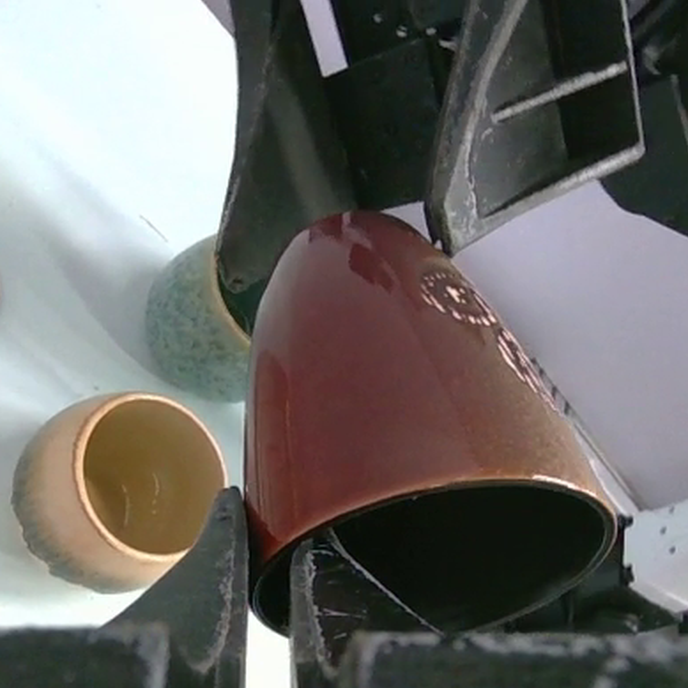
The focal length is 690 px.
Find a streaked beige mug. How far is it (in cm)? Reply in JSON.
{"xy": [119, 481], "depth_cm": 39.7}
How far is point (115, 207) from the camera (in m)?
0.479
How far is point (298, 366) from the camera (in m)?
0.132
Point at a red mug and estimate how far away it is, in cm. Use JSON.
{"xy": [409, 434], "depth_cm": 11.1}
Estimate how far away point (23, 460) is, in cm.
33.6
